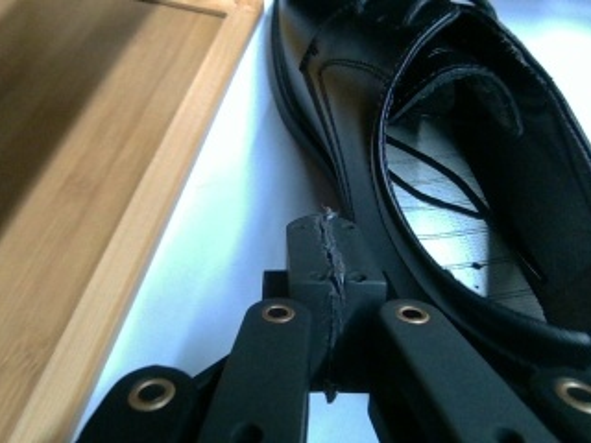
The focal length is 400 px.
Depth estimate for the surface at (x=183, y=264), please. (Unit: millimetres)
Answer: about 200 mm
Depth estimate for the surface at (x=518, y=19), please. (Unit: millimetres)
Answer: about 292 mm
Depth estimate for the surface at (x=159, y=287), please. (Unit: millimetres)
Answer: about 194 mm
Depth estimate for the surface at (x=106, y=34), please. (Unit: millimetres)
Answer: about 261 mm
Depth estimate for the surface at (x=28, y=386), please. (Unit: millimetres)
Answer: about 167 mm
